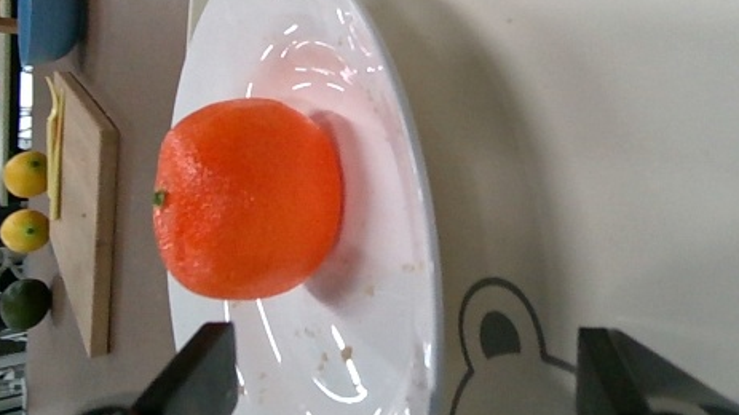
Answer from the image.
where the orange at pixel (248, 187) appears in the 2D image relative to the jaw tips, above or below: Above.
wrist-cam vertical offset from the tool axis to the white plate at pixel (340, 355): 32 mm down.
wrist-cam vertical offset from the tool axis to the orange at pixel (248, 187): 33 mm up.
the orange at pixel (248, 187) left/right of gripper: Left.
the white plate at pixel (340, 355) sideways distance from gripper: 29 mm left.
